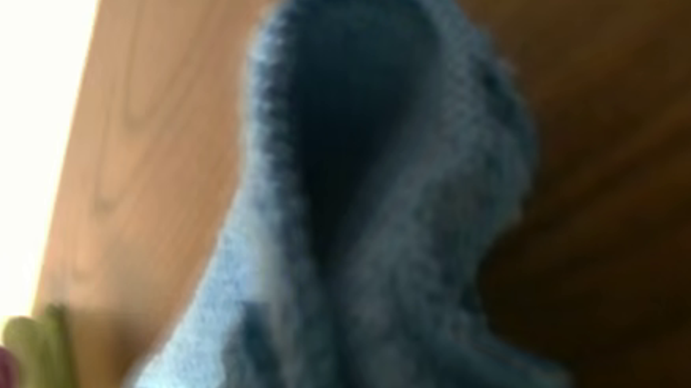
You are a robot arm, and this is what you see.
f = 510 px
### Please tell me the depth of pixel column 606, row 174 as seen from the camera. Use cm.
Roughly 7.1 centimeters from the viewpoint.

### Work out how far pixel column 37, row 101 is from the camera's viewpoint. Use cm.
It's roughly 40.4 centimeters from the lens.

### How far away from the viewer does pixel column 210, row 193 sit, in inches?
Roughly 7.2 inches.

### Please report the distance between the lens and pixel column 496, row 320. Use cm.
About 8.5 centimeters from the camera.

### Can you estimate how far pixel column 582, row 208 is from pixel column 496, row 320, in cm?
2.4 centimeters

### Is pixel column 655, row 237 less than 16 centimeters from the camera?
Yes

